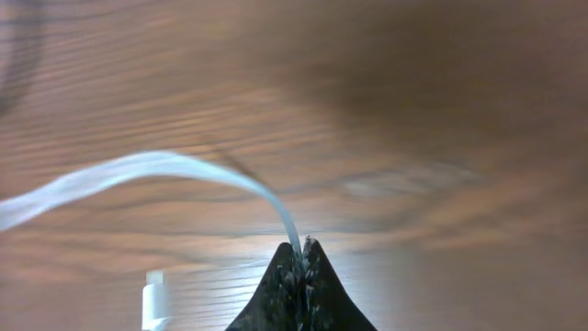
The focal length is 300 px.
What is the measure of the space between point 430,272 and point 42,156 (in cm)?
30.5

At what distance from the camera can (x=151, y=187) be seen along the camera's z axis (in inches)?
8.79

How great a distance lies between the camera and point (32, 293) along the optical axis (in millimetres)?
244

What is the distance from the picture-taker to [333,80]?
0.652 feet

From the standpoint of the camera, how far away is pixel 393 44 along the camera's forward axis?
7.54 inches

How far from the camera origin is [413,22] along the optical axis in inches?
7.45

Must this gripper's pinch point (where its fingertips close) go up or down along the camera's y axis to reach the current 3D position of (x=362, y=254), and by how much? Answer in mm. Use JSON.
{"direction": "down", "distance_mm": 24}

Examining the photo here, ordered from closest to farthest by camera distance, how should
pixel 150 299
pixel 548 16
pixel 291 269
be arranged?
pixel 291 269 → pixel 548 16 → pixel 150 299

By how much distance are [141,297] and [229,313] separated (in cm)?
7.2

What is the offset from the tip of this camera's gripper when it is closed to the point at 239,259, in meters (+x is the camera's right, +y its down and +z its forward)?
(-0.037, 0.033, 0.116)

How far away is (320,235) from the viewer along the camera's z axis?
20.1 centimetres

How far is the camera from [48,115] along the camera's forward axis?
0.240m

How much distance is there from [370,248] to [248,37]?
167 mm

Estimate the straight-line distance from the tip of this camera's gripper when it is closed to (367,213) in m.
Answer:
0.112

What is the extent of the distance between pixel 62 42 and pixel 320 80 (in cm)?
21.0

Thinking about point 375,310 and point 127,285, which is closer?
point 375,310

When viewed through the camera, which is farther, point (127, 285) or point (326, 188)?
point (127, 285)

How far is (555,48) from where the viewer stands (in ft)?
0.575

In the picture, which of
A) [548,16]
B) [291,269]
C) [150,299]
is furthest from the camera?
[150,299]

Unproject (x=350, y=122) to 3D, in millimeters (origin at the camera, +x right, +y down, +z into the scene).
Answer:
(39, -27, 197)

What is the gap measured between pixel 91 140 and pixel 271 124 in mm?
146

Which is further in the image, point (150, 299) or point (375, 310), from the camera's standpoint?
point (150, 299)

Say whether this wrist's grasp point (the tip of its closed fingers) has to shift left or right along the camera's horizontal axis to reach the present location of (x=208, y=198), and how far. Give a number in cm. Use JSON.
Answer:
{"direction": "left", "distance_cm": 6.0}

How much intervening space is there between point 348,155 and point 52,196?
237 millimetres

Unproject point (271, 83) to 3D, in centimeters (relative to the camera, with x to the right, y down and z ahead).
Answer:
(-1.4, -5.6, 20.6)

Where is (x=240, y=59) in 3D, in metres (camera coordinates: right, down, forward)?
(-0.036, -0.074, 0.210)

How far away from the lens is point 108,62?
0.752 ft
